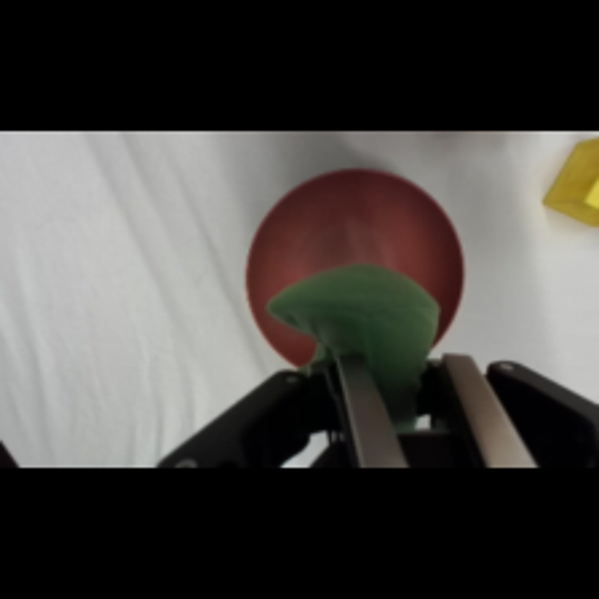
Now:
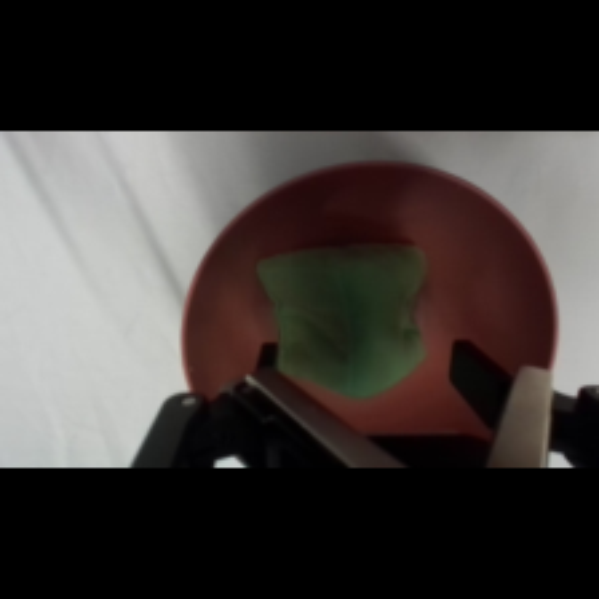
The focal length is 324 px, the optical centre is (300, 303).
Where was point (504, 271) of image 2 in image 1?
[430, 234]
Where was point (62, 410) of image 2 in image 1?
[149, 338]
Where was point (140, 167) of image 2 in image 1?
[212, 175]
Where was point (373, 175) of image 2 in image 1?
[351, 178]
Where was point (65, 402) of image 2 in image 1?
[152, 332]
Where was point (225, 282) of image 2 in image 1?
[268, 241]
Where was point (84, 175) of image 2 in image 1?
[177, 180]
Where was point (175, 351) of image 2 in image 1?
[227, 296]
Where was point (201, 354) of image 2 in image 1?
[253, 284]
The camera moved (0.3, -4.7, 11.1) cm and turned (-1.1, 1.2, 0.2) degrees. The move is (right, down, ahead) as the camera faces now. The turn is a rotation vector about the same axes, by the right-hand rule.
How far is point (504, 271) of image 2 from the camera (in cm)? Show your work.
Match in image 1: (430, 234)
Lens distortion: small
Without the rotation = (430, 234) rotated by (1.1, -1.2, -0.2) degrees = (422, 228)
Parallax in x = 422 − 504 = -82 px
Pixels from centre = 422 − 300 = 122 px
Depth = (focal length × move right − pixels from centre × move ahead) ÷ parallax = (324 × 0.3 − 122 × 11.1) ÷ (-82) = (97.2 − 1354.2) ÷ (-82) = -1257 ÷ (-82) = 15.3 cm
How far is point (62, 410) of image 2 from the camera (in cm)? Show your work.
Match in image 1: (149, 338)
Lens distortion: small
Without the rotation = (149, 338) rotated by (1.1, -1.2, -0.2) degrees = (141, 333)
Parallax in x = 141 − 62 = 79 px
Pixels from centre = 141 − 300 = -159 px
Depth = (focal length × move right − pixels from centre × move ahead) ÷ parallax = (324 × 0.3 − (-159) × 11.1) ÷ 79 = (97.2 − (-1764.9)) ÷ 79 = 1862.1 ÷ 79 = 23.6 cm
